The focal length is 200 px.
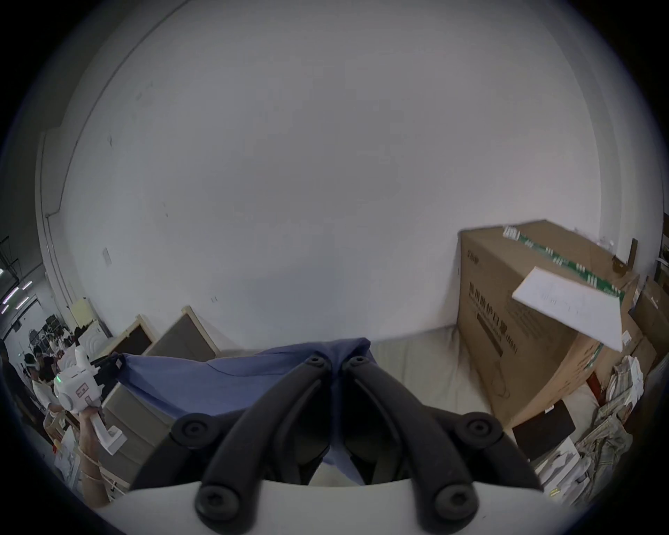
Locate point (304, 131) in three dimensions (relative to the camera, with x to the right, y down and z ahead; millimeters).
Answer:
(-107, -488, 593)

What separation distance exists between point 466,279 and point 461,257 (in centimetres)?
9.6

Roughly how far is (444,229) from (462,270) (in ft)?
0.72

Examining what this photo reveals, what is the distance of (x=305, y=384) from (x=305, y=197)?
2.326 feet

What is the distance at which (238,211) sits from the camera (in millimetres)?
754

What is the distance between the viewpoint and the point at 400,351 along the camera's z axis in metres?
0.84

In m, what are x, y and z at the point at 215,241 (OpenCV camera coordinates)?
(-0.564, -0.127, 0.827)

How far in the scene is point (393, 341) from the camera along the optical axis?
910mm

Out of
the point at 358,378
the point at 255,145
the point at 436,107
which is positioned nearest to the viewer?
the point at 358,378

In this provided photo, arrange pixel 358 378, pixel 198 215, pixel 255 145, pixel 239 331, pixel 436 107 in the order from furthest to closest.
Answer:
pixel 239 331 > pixel 198 215 > pixel 255 145 > pixel 436 107 > pixel 358 378

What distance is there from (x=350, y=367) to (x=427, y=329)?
38.59 inches

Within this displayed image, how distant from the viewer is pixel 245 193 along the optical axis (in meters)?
0.72

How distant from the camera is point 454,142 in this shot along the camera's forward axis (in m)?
0.53

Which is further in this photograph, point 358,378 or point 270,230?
point 270,230

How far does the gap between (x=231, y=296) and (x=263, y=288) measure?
0.711 ft

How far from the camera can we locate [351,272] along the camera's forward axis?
2.673ft

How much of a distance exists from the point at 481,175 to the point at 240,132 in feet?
3.11

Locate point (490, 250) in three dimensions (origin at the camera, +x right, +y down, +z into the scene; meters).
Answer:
(0.498, -0.055, 0.503)

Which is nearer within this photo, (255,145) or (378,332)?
(255,145)

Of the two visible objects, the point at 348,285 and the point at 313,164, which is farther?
the point at 348,285

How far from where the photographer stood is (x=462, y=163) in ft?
1.84

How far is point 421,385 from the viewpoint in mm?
644

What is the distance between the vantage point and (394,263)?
2.540ft
